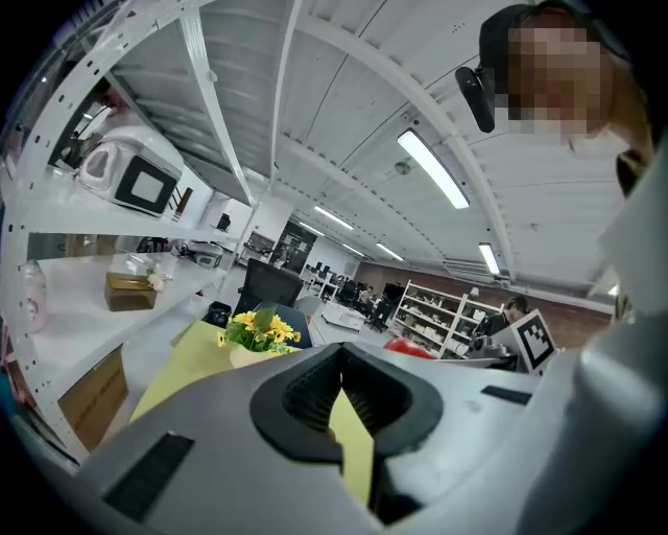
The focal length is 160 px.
[INFO] the spot at x=262, y=235 z-depth: 505 cm
[INFO] the spot at x=433, y=202 camera range: 235 cm
[INFO] the spot at x=460, y=231 distance from viewpoint: 265 cm
